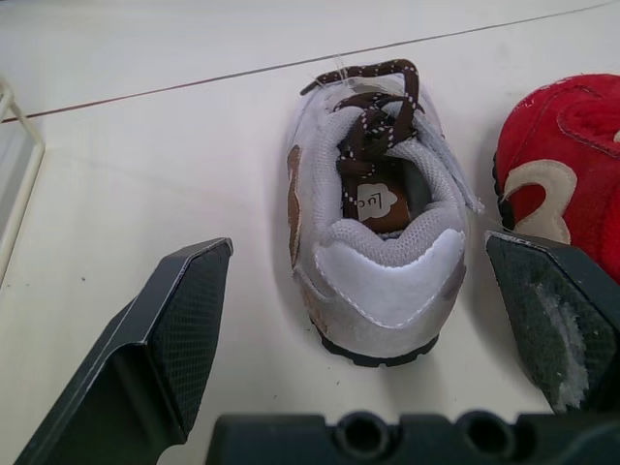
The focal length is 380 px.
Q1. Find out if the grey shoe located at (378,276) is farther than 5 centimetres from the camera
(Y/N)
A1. Y

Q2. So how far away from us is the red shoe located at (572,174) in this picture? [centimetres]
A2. Roughly 12.8 centimetres

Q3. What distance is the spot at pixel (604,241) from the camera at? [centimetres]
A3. Roughly 11.1 centimetres

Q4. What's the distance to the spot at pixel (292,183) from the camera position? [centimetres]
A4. Roughly 13.6 centimetres

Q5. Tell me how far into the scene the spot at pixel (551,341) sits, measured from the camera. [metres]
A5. Roughly 0.073 metres

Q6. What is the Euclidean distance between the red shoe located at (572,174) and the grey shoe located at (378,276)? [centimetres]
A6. Roughly 8.2 centimetres

